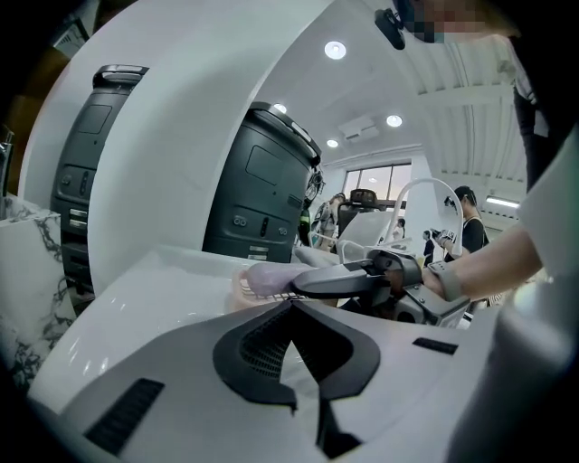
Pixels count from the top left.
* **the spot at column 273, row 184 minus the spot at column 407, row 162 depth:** -392.8 centimeters.
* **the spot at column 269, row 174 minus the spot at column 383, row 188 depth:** -489.2 centimeters.
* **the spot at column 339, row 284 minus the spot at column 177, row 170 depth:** -4.1 centimeters.
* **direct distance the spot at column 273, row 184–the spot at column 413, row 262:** 56.2 centimeters.
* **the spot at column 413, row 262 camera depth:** 10.9 centimeters.
